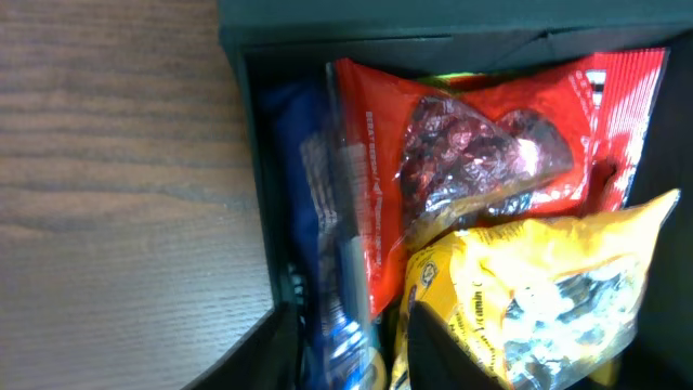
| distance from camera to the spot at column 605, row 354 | 179 millimeters |
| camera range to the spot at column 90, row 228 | 176 millimeters |
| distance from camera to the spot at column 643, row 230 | 156 millimeters |
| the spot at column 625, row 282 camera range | 166 millimeters |
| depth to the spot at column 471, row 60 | 155 millimeters |
